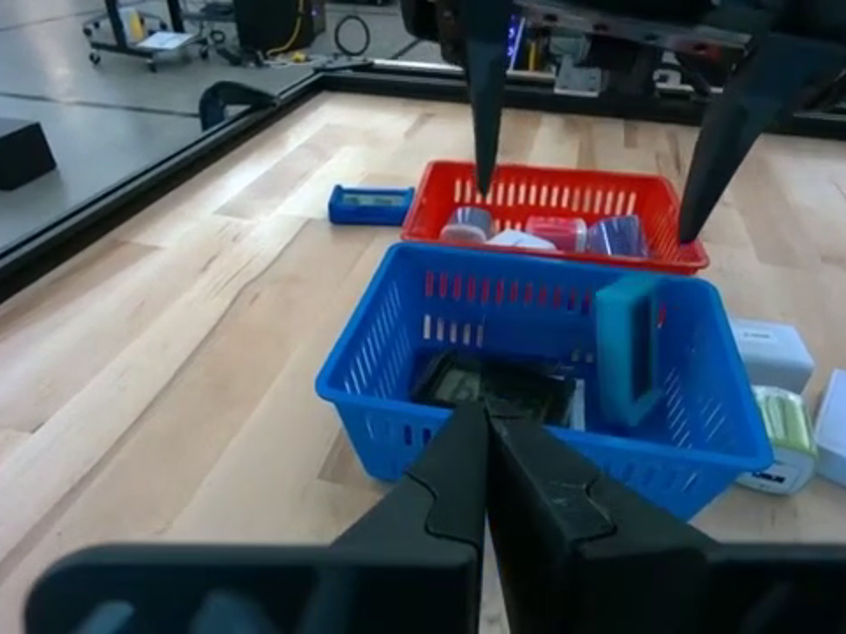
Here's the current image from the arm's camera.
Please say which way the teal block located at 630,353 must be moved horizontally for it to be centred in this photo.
Left.
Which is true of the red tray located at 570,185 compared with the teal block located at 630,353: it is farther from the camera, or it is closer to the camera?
Farther.
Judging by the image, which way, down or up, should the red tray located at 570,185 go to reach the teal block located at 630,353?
Down.
